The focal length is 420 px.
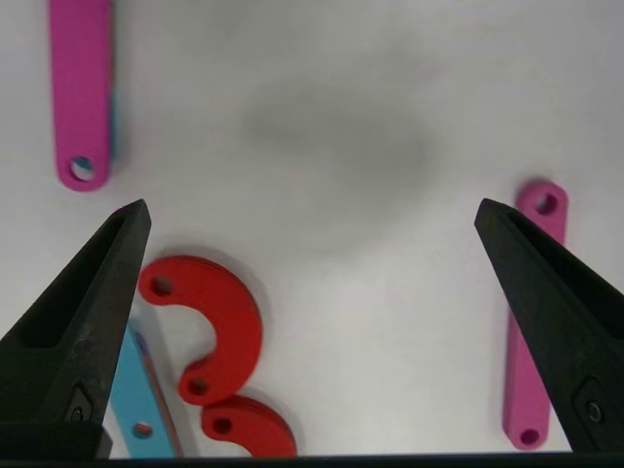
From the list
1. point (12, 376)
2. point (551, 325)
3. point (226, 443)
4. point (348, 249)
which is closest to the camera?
point (12, 376)

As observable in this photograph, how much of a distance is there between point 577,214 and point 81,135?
202 mm

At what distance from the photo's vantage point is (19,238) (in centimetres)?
16.9

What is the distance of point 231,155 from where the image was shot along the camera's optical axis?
0.544 ft

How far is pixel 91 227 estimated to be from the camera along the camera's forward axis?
0.558 ft

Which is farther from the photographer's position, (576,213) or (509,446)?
(509,446)

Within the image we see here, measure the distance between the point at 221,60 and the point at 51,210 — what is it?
94 mm

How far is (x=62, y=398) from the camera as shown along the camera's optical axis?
2.64 inches

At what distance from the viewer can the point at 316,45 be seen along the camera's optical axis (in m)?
0.157

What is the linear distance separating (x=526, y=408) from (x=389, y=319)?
0.077m

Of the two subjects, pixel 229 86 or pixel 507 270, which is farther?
pixel 229 86

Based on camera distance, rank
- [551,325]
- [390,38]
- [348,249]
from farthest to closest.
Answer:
[348,249], [390,38], [551,325]

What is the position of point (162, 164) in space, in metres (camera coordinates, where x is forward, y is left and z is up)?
(0.165, 0.060, 0.028)

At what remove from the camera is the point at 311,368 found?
19.5cm

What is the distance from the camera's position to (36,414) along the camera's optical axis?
0.060 m

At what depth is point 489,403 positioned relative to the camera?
0.207 metres

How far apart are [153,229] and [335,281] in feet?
0.264

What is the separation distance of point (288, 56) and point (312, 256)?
0.080 m

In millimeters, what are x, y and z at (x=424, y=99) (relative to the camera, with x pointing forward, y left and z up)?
(166, -44, 53)

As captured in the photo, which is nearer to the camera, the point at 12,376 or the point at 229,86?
the point at 12,376

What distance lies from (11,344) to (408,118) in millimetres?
148

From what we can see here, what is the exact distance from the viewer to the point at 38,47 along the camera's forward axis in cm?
15.1

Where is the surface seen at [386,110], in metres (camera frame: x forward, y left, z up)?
(0.166, -0.029, 0.048)
